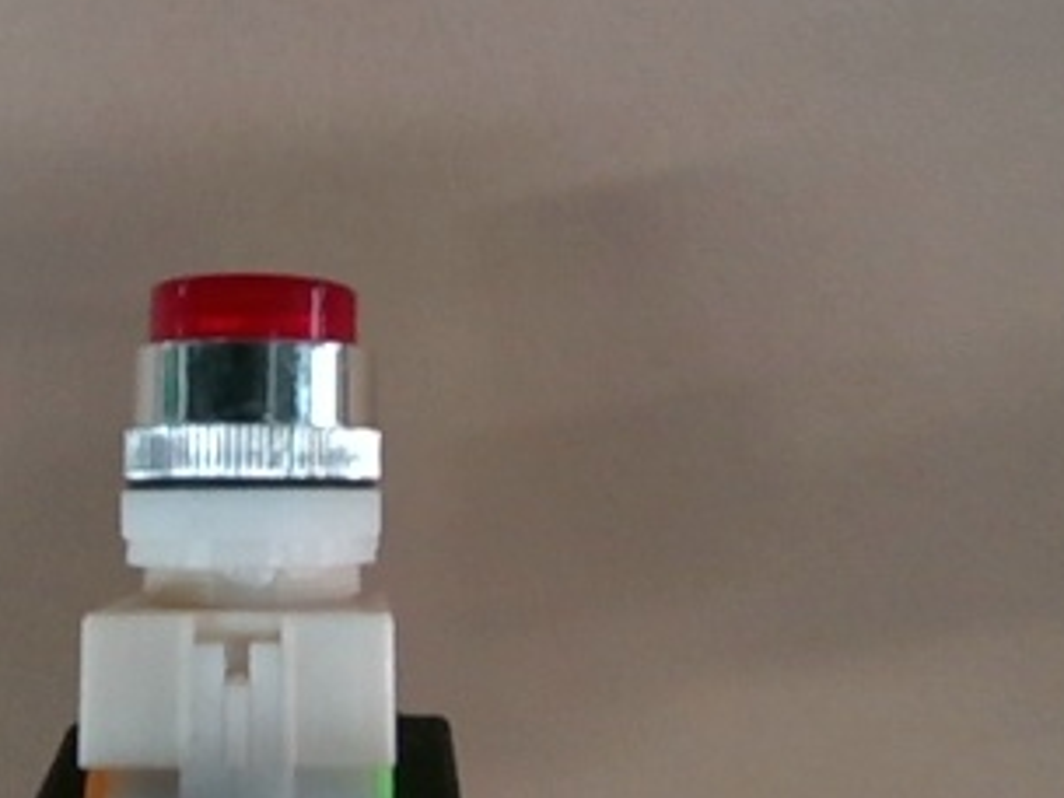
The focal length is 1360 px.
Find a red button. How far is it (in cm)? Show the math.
Pixel: (211, 306)
Endpoints: (152, 308), (355, 308)
Size in pixels = 355 - 152 = 203 px
Real size ≈ 2.2 cm
Depth = focal length * real size / size in pixels = 1360 * 2.2 / 203 = 14.7 cm
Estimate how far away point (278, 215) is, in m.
0.212
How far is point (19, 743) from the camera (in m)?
0.239
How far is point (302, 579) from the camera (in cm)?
13.6
